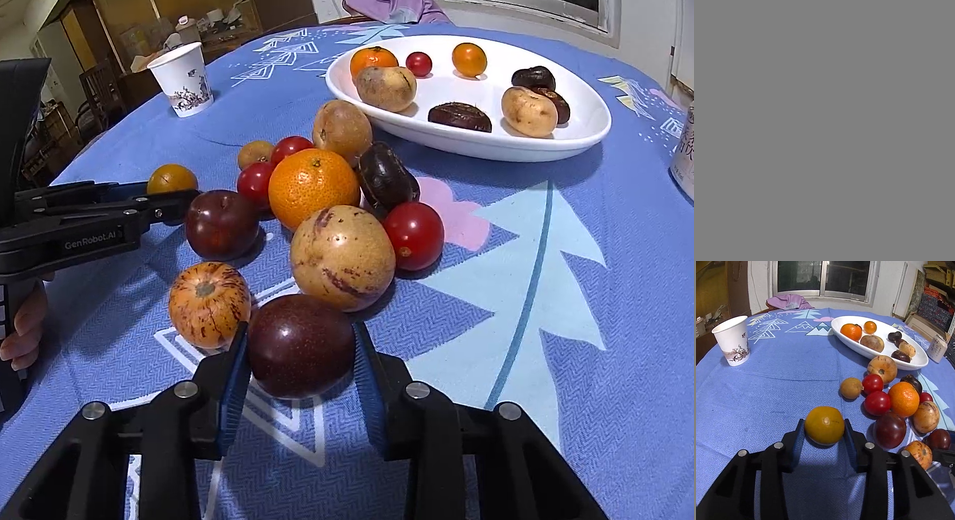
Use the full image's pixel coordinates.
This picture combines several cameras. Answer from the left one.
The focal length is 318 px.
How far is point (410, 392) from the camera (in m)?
0.07
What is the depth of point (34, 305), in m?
0.13
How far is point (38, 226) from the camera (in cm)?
10.6
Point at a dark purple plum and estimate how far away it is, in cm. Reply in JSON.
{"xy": [301, 345], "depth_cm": 9.9}
